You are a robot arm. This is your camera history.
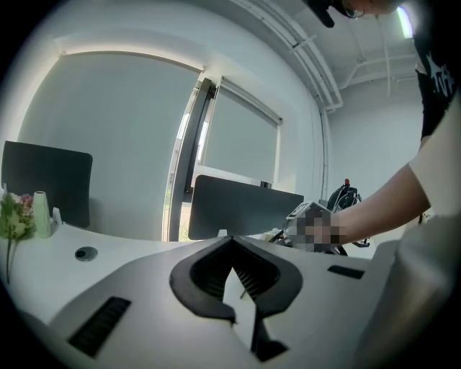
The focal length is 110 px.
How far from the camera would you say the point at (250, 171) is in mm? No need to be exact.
786 mm
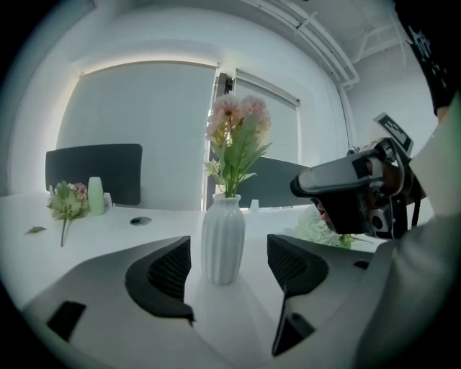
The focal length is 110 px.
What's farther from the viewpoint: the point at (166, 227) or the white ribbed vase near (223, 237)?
the point at (166, 227)
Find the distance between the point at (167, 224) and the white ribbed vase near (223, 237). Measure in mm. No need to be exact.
250 mm
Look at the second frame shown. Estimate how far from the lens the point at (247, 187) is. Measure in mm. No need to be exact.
458 mm
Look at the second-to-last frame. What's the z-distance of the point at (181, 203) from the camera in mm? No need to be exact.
596 mm
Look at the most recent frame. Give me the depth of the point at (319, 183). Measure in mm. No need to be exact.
93 mm
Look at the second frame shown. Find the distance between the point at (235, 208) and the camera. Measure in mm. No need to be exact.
131 mm
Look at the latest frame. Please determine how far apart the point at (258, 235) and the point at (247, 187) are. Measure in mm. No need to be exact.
228 mm
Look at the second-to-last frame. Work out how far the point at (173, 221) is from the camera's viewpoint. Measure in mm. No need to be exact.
570 mm
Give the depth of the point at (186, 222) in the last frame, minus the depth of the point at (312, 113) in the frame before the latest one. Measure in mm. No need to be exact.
-827 mm
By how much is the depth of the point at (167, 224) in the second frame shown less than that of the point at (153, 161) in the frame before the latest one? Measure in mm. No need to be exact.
141 mm
